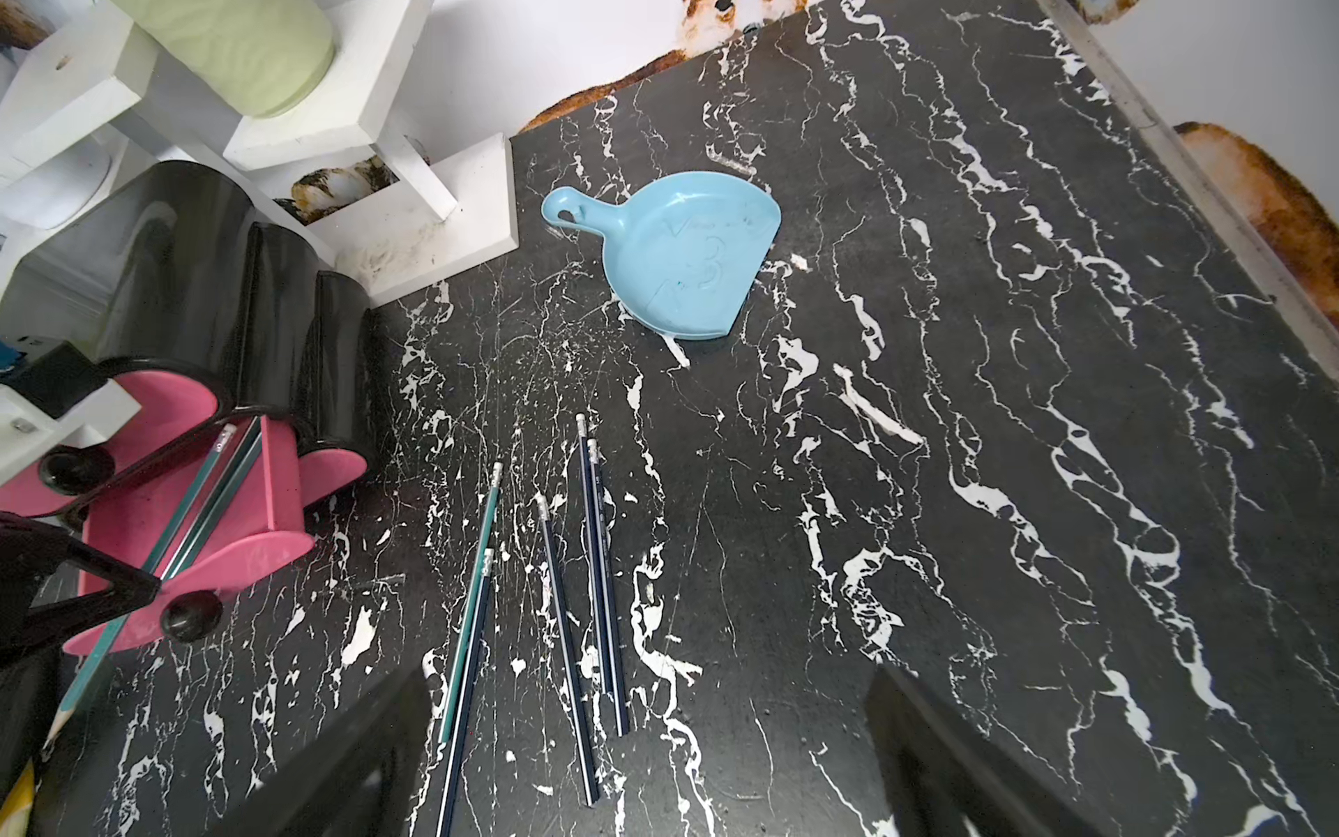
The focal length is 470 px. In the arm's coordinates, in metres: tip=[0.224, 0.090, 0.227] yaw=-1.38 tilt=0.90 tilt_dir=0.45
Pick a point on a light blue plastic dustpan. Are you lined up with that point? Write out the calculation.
Light blue plastic dustpan: at (690, 234)
Going straight down, the gripper lands at: (763, 656)
Error right in the picture ≈ -0.035 m
Error up in the picture ≈ 0.308 m
Picture right, in the arm's axes = (cos(yaw), sin(yaw)) = (cos(-1.38), sin(-1.38)) = (0.190, -0.982)
Picture up, in the arm's axes = (-sin(yaw), cos(yaw)) = (0.982, 0.190)
Move = error right × picture right + error up × picture up = -0.035 × (0.190, -0.982) + 0.308 × (0.982, 0.190) = (0.296, 0.093) m
Target = tip + move = (0.224, 0.090) + (0.296, 0.093) = (0.520, 0.183) m
Distance to move = √(0.296² + 0.093²) = 0.310 m
Lined up (within 0.02 m)? 0.310 ≥ 0.02, so no
